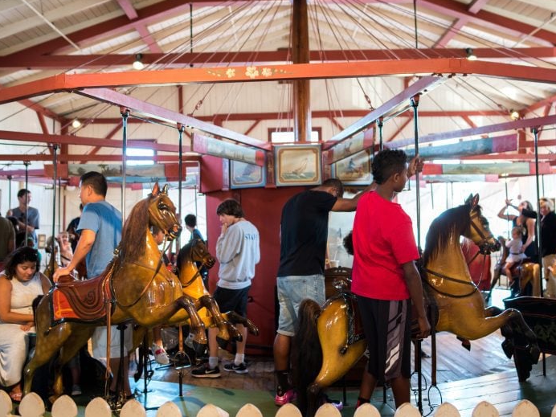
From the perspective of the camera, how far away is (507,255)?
10.6m

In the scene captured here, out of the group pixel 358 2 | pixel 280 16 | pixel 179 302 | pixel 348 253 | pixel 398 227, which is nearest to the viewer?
pixel 398 227

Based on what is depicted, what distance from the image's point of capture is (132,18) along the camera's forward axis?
11.6 m

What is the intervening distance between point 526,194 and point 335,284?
14.8 m

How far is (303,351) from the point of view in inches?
145

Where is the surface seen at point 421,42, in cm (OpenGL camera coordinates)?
(384, 443, -1503)

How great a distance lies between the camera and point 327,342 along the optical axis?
349 cm

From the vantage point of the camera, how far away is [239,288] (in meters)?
5.52

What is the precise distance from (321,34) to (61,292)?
13.4 m

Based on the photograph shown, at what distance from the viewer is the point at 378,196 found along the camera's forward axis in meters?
3.30

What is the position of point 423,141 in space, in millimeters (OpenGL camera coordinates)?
(1563, 723, -6022)

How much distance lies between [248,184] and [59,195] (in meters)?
11.2

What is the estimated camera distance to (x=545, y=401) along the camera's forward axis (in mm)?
4163

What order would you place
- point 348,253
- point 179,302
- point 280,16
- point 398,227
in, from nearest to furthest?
1. point 398,227
2. point 179,302
3. point 348,253
4. point 280,16

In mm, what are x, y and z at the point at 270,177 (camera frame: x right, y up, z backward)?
(-89, 368, -6601)

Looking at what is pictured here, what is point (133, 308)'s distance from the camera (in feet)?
12.4

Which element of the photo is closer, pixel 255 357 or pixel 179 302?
pixel 179 302

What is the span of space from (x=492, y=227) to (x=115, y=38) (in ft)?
39.8

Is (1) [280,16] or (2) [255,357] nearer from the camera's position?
(2) [255,357]

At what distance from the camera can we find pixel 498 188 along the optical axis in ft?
57.1

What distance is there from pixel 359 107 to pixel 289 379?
1425 cm

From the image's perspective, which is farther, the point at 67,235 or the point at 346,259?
the point at 67,235

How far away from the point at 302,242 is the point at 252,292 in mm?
2858
